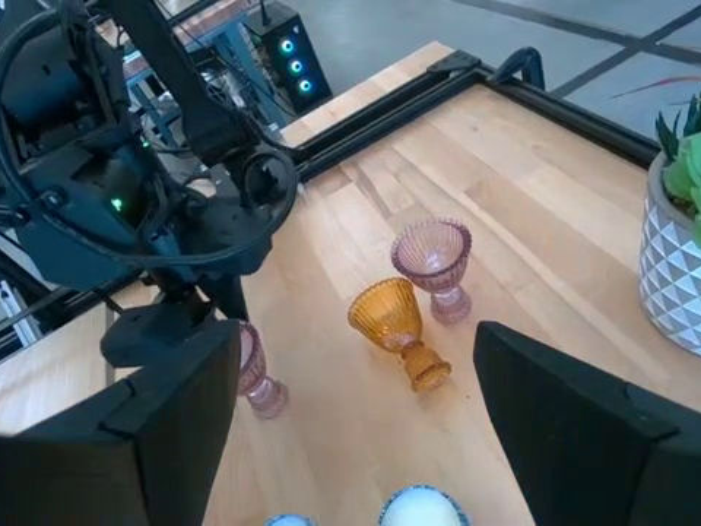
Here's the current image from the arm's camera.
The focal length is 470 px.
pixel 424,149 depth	65.6 cm
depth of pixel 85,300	68.8 cm
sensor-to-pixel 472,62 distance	71.0 cm
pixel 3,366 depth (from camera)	41.5 cm
